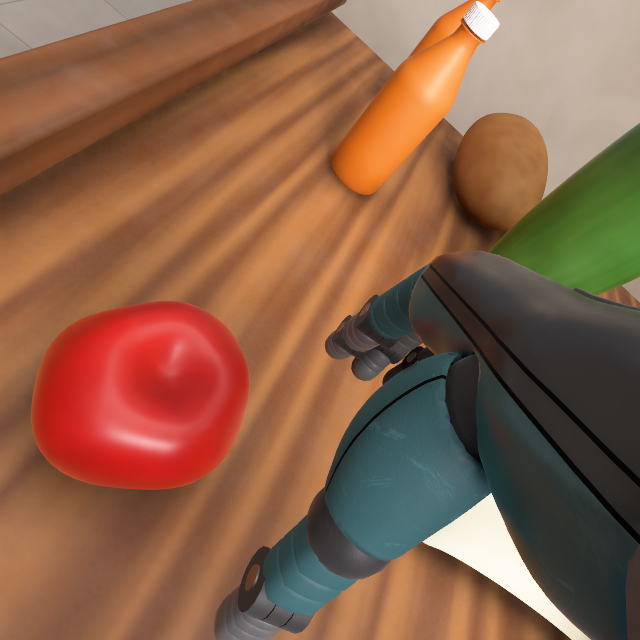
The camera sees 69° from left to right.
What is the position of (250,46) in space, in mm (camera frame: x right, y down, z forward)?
(-79, -310, 525)

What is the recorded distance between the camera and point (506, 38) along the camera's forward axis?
6.780 ft

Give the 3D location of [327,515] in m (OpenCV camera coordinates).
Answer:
(0.002, 0.044, 0.105)

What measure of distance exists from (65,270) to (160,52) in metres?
0.214

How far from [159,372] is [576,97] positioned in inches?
98.51

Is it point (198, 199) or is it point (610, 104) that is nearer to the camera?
point (198, 199)

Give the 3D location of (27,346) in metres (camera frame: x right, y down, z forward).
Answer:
(-0.178, 0.016, 0.282)

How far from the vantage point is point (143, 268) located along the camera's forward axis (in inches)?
13.94

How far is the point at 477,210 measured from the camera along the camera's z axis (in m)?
0.678

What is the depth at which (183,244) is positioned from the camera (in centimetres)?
38.7

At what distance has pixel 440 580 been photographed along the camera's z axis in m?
0.364

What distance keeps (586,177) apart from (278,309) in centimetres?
33.6

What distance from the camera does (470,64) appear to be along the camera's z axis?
2.176 metres

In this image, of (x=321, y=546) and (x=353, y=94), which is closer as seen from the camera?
(x=321, y=546)

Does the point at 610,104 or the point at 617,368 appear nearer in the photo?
the point at 617,368

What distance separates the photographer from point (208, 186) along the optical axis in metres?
0.437

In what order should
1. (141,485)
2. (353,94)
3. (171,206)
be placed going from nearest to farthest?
(141,485), (171,206), (353,94)

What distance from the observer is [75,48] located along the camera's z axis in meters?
0.343

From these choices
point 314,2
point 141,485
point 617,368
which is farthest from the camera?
point 314,2

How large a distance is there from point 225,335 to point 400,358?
0.092 m

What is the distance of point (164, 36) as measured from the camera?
1.351ft

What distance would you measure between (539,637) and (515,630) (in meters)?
0.029

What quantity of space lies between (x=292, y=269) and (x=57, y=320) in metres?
0.210
